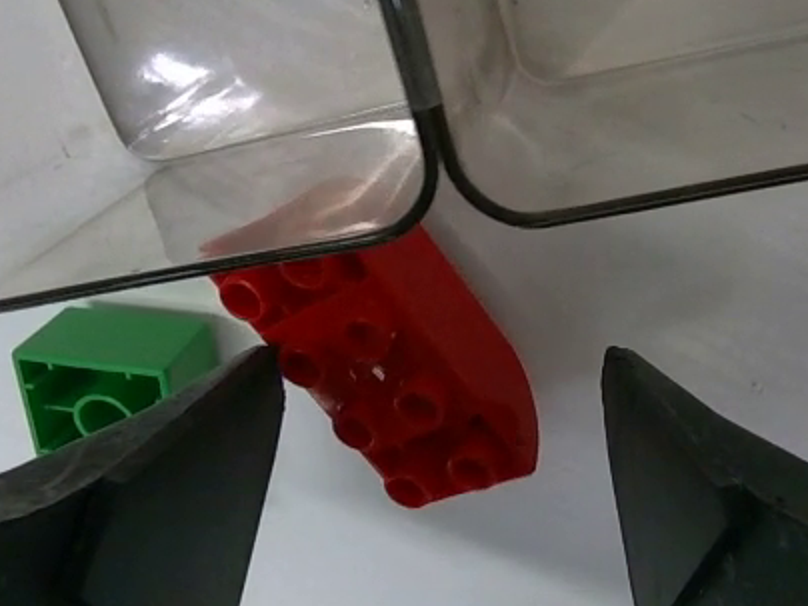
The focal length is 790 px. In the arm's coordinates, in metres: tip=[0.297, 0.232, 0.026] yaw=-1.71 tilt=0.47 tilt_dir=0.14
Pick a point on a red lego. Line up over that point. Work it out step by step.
Red lego: pixel (383, 331)
Spot straight below the gripper: (438, 364)
Error right in the picture ≈ -0.006 m
Error up in the picture ≈ 0.014 m
Picture right, in the arm's axes = (cos(yaw), sin(yaw)) = (cos(-1.71), sin(-1.71)) = (-0.139, -0.990)
Picture up, in the arm's axes = (-sin(yaw), cos(yaw)) = (0.990, -0.139)
Move = error right · picture right + error up · picture up = -0.006 · (-0.139, -0.990) + 0.014 · (0.990, -0.139) = (0.015, 0.004) m
New position = tip + move = (0.297, 0.232) + (0.015, 0.004) = (0.312, 0.236) m
Distance to move = √(0.015² + 0.004²) = 0.016 m
Already lined up (within 0.02 m)? 0.016 < 0.02, so yes
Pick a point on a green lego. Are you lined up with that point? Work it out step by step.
Green lego: pixel (103, 361)
Spot straight below the gripper: (438, 364)
Error right in the picture ≈ -0.063 m
Error up in the picture ≈ 0.001 m
Picture right, in the arm's axes = (cos(yaw), sin(yaw)) = (cos(-1.71), sin(-1.71)) = (-0.139, -0.990)
Picture up, in the arm's axes = (-sin(yaw), cos(yaw)) = (0.990, -0.139)
Move = error right · picture right + error up · picture up = -0.063 · (-0.139, -0.990) + 0.001 · (0.990, -0.139) = (0.010, 0.062) m
New position = tip + move = (0.297, 0.232) + (0.010, 0.062) = (0.307, 0.294) m
Distance to move = √(0.010² + 0.062²) = 0.063 m
Lined up (within 0.02 m)? 0.063 ≥ 0.02, so no
